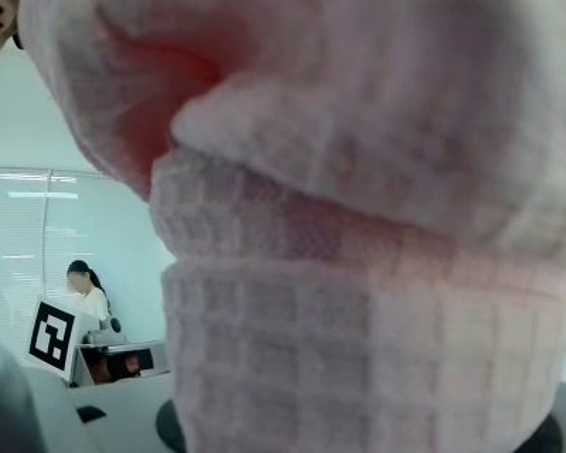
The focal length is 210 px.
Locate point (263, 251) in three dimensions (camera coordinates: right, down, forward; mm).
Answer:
(-8, 11, 94)

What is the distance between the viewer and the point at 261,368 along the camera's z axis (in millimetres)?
75

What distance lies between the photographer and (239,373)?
0.08 meters

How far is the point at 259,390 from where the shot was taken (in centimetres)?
7.2

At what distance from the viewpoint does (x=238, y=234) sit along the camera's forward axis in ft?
0.32

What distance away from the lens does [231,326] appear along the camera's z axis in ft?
0.28

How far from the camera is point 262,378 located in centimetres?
7.4

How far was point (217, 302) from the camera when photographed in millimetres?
90

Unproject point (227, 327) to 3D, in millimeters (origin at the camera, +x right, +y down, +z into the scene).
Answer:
(-24, 40, 85)

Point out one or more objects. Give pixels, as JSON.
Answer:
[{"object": "pink waffle-weave garment", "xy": [377, 312]}]

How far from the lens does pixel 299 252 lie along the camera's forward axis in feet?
0.29
